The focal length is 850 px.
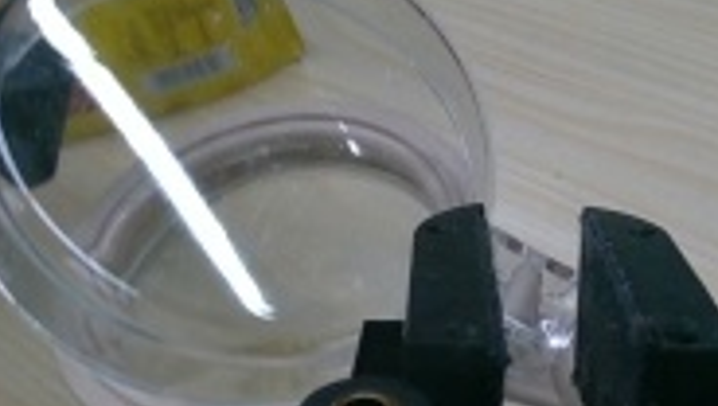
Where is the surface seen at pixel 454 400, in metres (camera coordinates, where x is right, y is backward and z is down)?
(0.008, -0.073, 0.017)

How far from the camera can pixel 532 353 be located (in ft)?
0.353

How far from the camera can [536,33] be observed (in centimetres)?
33.5

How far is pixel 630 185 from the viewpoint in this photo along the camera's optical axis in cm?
27.3

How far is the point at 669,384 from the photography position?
70 millimetres

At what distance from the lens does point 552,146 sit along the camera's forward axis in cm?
29.1

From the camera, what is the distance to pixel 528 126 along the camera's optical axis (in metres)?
0.299

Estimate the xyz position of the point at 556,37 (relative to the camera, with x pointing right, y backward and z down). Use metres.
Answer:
(0.079, -0.332, -0.066)

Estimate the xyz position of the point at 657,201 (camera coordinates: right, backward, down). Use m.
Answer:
(0.097, -0.266, -0.001)

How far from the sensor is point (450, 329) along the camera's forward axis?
7.5 centimetres

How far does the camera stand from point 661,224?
260 millimetres

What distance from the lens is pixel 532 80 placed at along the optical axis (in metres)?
0.317
